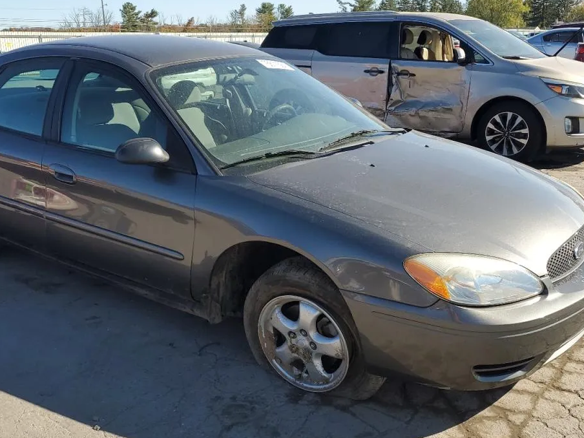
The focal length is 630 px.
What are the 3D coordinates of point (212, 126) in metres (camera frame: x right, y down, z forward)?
(-0.44, -0.51, 3.46)

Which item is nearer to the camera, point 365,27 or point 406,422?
point 406,422

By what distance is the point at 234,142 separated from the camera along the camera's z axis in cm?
343

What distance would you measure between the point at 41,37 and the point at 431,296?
122 feet

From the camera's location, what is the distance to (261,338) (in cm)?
313

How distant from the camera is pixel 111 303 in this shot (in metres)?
4.04

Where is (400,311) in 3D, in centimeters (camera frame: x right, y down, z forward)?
(45, 38, 261)

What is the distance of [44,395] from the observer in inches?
120

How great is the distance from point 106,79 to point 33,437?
80.2 inches

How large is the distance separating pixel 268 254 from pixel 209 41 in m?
1.83

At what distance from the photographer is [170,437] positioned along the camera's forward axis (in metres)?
2.76

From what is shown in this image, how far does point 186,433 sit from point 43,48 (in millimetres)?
2791

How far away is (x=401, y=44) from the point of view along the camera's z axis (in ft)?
27.1

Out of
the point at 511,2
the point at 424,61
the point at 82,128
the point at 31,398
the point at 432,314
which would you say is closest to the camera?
the point at 432,314

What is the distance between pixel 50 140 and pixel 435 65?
217 inches

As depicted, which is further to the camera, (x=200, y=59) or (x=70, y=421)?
(x=200, y=59)

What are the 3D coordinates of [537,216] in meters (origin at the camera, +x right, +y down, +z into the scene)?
(1.16, -0.01, 3.03)

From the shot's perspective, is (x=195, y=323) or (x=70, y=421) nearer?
(x=70, y=421)

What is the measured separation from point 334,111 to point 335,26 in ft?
16.5

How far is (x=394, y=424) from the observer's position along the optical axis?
2848 millimetres

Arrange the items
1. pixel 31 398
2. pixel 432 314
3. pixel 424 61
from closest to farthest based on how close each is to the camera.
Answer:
1. pixel 432 314
2. pixel 31 398
3. pixel 424 61

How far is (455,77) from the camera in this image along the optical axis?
7.90 meters

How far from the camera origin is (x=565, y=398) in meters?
3.01
